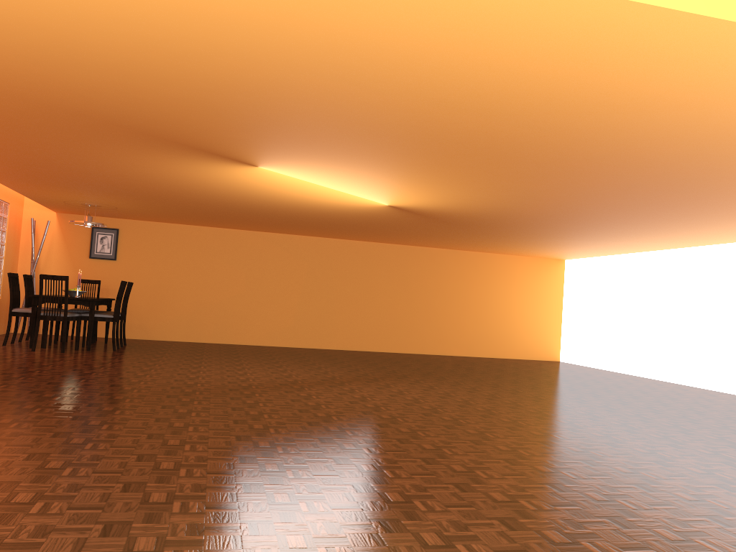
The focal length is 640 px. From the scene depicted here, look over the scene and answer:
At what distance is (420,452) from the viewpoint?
3.14 meters

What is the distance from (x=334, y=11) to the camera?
2.22 meters

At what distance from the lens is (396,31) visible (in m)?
2.35

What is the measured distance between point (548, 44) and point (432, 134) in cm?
135

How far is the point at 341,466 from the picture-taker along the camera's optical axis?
2.77 m

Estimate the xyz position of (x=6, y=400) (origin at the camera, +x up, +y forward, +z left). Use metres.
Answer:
(-0.73, 3.75, 2.13)

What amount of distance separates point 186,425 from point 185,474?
94cm

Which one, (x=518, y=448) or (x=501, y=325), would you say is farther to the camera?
(x=501, y=325)

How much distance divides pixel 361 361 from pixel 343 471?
5325mm

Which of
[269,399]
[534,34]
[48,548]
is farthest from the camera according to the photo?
[269,399]

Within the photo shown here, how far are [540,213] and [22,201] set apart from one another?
275 inches

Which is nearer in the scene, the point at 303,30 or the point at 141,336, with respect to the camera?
the point at 303,30

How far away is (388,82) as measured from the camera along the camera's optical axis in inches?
113

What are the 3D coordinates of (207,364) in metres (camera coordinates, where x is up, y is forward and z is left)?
(-0.90, 6.45, 1.63)

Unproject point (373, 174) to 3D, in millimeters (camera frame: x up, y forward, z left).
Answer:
(781, 4895, -41)

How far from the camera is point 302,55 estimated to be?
264cm

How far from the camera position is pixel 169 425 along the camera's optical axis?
3.38m

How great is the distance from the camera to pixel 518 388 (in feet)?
20.5

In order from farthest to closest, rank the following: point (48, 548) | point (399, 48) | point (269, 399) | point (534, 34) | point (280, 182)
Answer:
1. point (280, 182)
2. point (269, 399)
3. point (399, 48)
4. point (534, 34)
5. point (48, 548)

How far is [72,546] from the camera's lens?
1714 mm

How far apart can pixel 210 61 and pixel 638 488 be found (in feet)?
8.56

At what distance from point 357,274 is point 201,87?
692 centimetres

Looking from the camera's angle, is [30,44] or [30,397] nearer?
[30,44]
